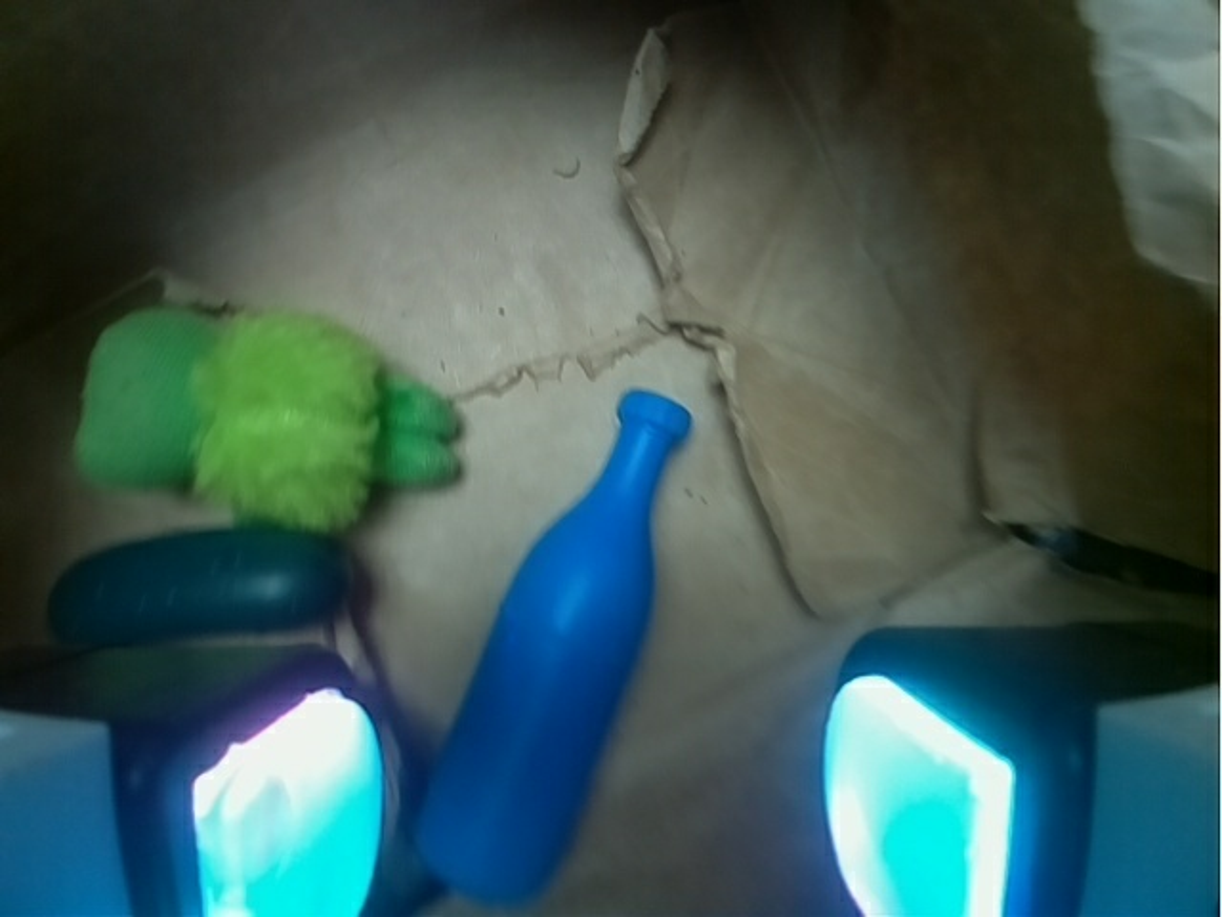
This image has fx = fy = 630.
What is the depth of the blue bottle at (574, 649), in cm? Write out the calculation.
Actual span ≈ 3.0 cm
Edges: (496, 621), (631, 670)
Span in the image = sqrt((631 - 496)^2 + (670 - 621)^2) = 144 px
Distance = focal length * actual span / span in the image = 630 * 3.0 / 144 = 13.1 cm
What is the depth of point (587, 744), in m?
0.129
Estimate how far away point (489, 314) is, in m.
0.153
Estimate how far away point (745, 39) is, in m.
0.147
